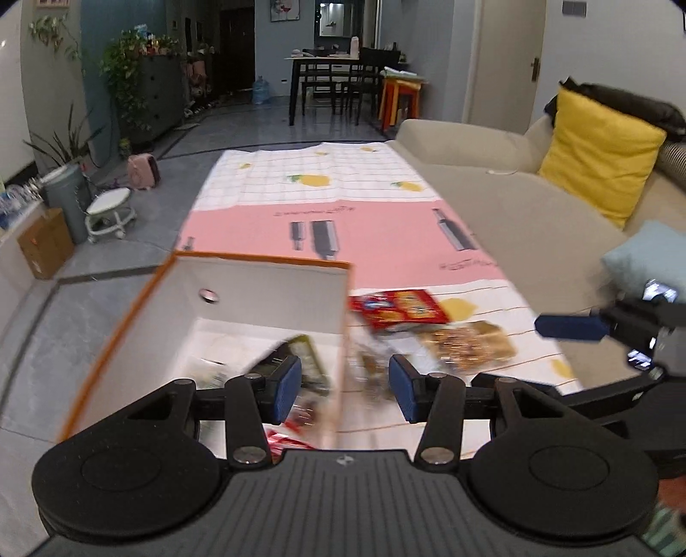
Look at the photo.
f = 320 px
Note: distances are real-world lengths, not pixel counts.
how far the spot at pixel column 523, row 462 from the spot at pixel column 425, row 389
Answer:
0.06m
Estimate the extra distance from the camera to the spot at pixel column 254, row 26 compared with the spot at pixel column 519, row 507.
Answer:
3.48m
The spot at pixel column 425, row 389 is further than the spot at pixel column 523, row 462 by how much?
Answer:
0.06m
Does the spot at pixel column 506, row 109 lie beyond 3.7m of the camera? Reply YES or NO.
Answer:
NO
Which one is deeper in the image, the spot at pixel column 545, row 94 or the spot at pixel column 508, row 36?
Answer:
The spot at pixel column 508, row 36
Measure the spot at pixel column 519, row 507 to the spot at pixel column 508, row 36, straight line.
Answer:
3.09m
